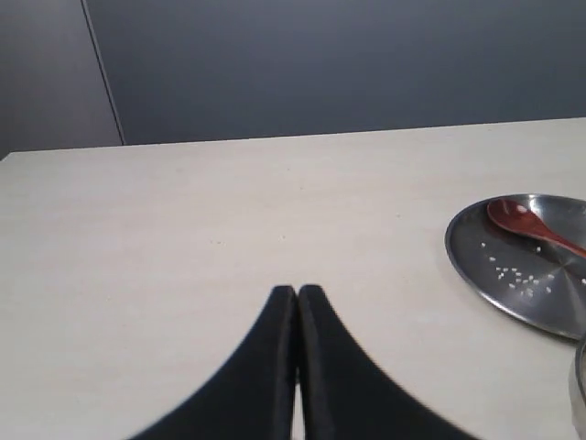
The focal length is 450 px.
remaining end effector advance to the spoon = 0.334 metres.
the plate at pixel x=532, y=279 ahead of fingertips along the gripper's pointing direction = 0.250 metres.
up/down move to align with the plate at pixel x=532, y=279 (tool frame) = 0.134 metres down.
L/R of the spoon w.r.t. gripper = Right.
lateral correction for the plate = Right.
